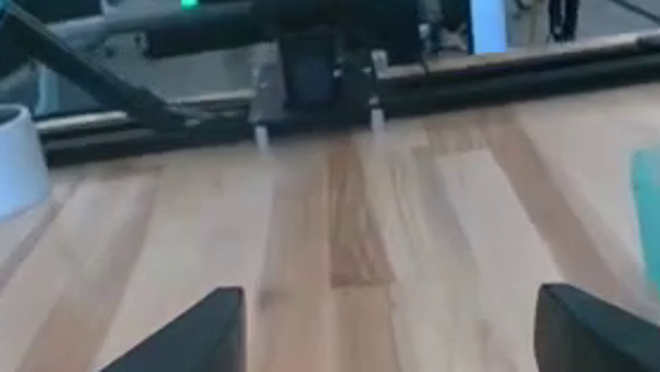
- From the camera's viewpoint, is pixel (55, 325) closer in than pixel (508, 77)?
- Yep
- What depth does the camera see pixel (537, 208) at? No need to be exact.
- 518mm
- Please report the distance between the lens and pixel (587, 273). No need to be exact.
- 437mm
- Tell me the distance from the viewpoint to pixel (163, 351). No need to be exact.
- 81mm
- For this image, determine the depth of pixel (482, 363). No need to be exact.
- 375mm
